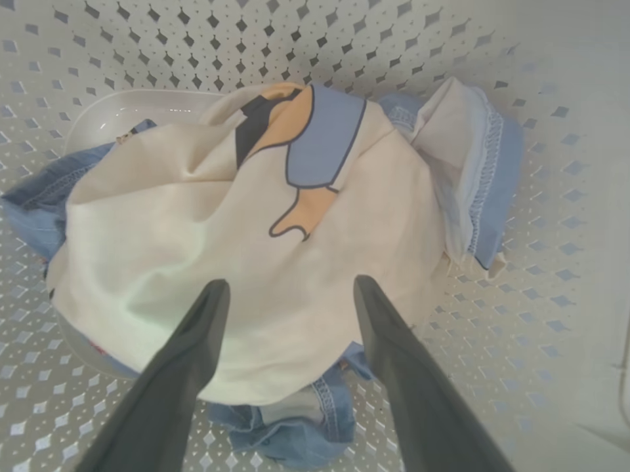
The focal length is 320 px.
Operator: I need the depth offset of pixel (563, 90) relative to the clothes seen at (196, 216), please. Reply in plain English.
Robot: That's about 2.2 cm.
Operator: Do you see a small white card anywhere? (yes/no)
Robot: No.
